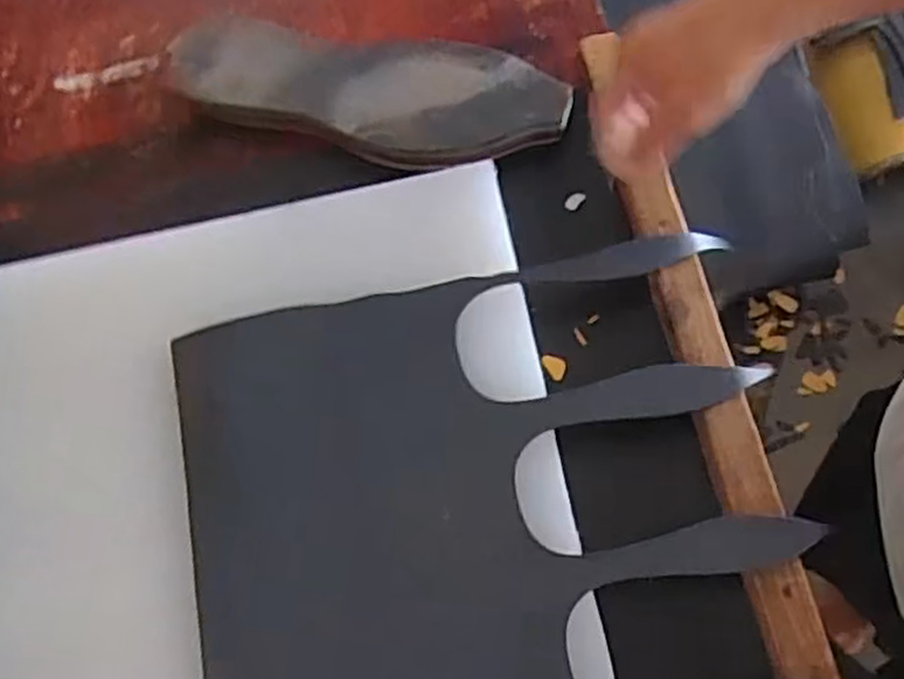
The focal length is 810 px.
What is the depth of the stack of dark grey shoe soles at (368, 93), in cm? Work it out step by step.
Edge pixels: (166, 75), (569, 122)
True size ≈ 32.4 cm
Size in the image = √((569 - 166)² + (122 - 75)²) = 406 px
Distance = focal length × true size / size in the image = 810 × 32.4 / 406 = 64.6 cm
